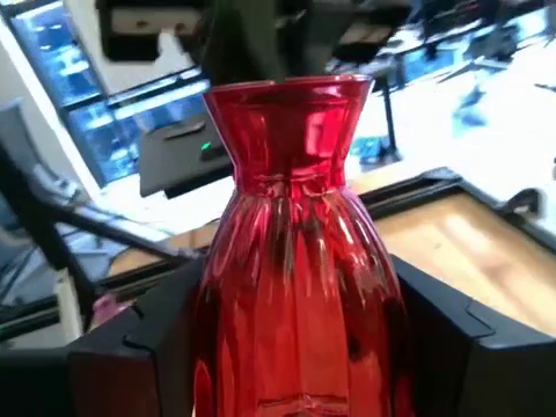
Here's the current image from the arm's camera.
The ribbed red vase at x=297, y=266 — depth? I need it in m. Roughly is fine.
Close to 0.08 m.
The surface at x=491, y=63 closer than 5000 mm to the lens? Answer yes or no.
yes
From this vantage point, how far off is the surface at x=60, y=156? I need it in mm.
The depth is 3234 mm.
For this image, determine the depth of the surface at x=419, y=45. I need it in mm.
The camera is 2141 mm from the surface at x=419, y=45.
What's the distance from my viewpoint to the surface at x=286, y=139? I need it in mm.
About 79 mm from the camera.
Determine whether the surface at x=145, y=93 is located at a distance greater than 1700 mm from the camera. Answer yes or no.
yes
